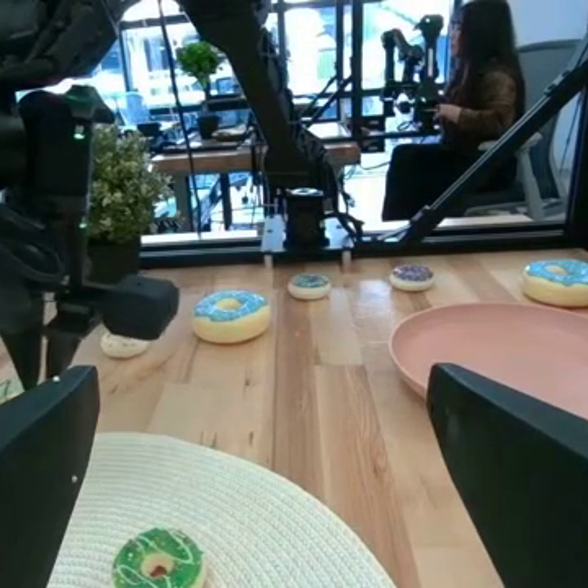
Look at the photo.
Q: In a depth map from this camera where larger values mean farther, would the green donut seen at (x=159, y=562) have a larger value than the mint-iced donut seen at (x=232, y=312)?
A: no
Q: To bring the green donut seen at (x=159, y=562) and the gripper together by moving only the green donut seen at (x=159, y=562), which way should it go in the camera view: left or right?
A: right
